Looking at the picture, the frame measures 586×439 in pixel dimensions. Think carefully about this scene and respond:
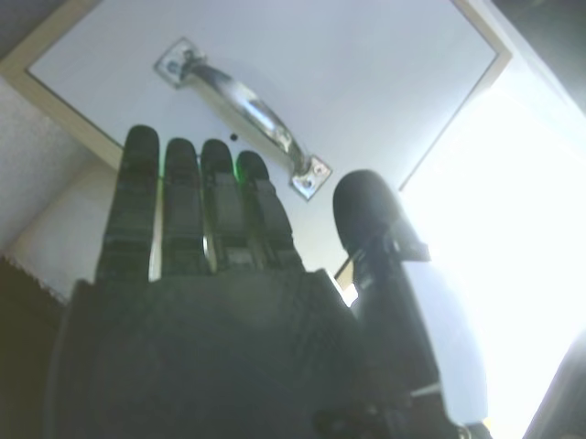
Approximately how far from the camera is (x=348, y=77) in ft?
0.714

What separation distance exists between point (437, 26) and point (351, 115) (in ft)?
0.376

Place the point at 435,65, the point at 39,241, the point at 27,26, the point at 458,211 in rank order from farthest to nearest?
1. the point at 458,211
2. the point at 39,241
3. the point at 435,65
4. the point at 27,26

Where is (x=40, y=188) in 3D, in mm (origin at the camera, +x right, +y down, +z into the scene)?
(-258, -48, 284)

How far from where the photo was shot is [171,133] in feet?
0.626

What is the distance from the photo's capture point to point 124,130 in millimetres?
184

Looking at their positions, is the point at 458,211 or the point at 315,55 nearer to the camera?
the point at 315,55

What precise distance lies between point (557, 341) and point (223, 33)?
669 millimetres

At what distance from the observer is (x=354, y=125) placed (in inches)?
8.67

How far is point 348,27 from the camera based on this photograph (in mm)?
217

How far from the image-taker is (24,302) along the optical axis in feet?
1.098

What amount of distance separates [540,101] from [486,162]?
18.0cm

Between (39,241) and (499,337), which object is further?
(499,337)

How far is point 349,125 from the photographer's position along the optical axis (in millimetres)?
219

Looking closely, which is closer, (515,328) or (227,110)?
(227,110)

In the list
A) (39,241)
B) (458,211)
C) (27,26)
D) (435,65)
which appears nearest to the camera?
(27,26)

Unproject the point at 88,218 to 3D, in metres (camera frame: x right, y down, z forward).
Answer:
(-0.243, -0.021, 0.335)

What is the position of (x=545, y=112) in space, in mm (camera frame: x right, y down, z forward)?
(455, -225, 501)

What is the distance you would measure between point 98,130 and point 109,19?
7.4cm

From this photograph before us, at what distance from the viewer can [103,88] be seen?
0.180 m

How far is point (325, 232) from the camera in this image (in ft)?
0.713

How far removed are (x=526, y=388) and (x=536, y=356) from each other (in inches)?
2.20

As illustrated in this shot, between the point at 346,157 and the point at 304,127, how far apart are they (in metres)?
0.038
